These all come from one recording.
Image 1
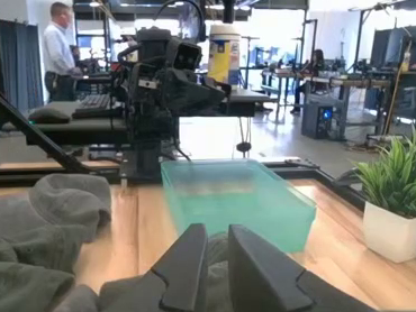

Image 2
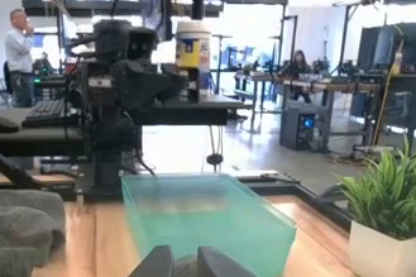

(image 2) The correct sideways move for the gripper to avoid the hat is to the right.
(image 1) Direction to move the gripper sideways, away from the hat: right.
